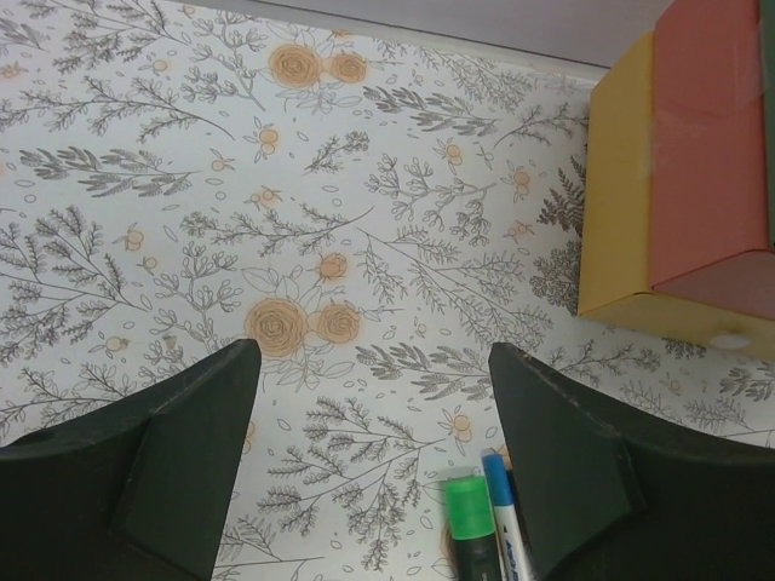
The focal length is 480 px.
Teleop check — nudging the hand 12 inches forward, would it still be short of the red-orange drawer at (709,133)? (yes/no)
no
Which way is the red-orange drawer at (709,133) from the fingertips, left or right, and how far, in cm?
17.9 centimeters right
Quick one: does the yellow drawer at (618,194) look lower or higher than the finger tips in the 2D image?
higher
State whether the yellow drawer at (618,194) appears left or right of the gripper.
right
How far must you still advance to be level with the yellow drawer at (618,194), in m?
0.179 meters
